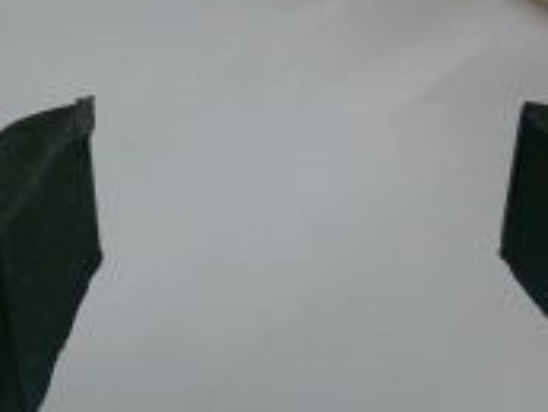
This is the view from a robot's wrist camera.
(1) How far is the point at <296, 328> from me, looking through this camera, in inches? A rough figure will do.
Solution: That's 10 inches.
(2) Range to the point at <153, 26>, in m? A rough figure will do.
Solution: Maybe 0.37 meters.
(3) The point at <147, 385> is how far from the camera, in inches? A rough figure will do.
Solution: 9 inches, roughly.
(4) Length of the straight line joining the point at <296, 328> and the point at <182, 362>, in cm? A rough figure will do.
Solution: Somewhere around 4 centimeters.
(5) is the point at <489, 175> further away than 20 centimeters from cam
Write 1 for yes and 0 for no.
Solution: 1
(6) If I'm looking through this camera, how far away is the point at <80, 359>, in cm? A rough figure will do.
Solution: Approximately 23 centimeters.
